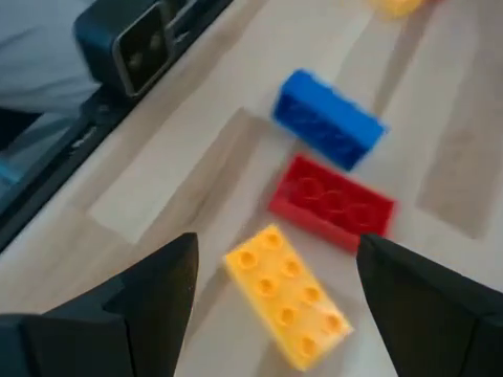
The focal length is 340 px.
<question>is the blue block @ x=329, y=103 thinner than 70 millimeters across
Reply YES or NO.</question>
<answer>YES.</answer>
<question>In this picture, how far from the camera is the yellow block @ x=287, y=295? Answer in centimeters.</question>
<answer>16.0 centimeters.</answer>
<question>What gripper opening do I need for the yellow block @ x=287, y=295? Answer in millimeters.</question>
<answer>33 millimeters.</answer>
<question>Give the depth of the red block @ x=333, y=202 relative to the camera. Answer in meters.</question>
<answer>0.182 meters.</answer>
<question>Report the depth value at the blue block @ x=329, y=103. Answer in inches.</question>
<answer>7.6 inches.</answer>
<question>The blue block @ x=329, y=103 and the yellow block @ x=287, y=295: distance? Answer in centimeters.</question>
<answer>10.8 centimeters.</answer>
